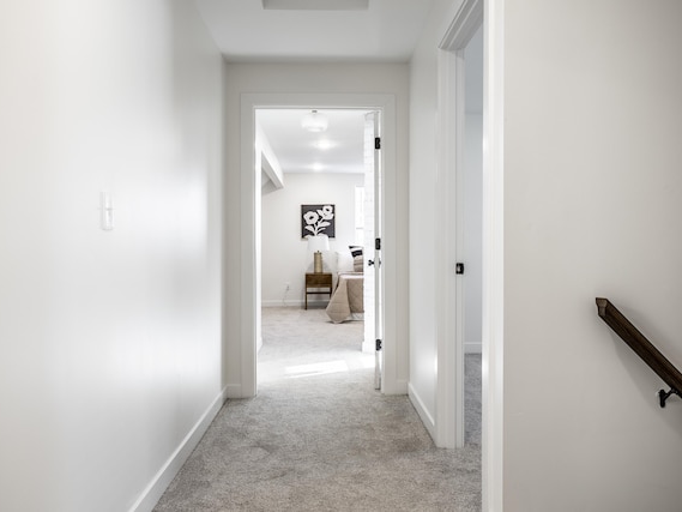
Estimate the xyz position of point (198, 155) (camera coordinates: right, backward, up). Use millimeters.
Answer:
(-742, -2784, 523)

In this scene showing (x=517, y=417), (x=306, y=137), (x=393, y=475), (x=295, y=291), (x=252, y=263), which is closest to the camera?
(x=517, y=417)

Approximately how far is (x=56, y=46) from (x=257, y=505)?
1711 mm

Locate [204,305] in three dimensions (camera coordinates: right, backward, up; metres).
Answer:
(-0.75, -2.93, -0.27)

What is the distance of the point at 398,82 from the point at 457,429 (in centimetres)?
227

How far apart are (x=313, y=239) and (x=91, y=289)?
7.30 metres

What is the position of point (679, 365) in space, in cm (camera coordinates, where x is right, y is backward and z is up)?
(105, -170, -34)

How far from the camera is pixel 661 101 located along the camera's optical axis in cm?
171

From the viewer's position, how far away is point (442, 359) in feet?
8.90

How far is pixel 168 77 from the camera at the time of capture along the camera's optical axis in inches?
88.3

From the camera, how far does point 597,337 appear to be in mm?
1703

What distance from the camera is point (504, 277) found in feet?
5.54

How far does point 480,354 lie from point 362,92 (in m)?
2.78

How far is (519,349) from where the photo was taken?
169 centimetres

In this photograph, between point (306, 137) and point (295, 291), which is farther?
point (295, 291)

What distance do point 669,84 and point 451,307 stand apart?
132 centimetres

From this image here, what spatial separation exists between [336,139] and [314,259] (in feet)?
9.89

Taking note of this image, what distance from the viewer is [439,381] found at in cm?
272

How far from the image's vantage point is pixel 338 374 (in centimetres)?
425

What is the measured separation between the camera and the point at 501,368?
5.56 ft

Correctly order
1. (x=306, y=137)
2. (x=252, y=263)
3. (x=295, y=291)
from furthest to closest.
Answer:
(x=295, y=291), (x=306, y=137), (x=252, y=263)

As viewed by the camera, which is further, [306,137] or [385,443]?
[306,137]

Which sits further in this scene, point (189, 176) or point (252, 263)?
point (252, 263)
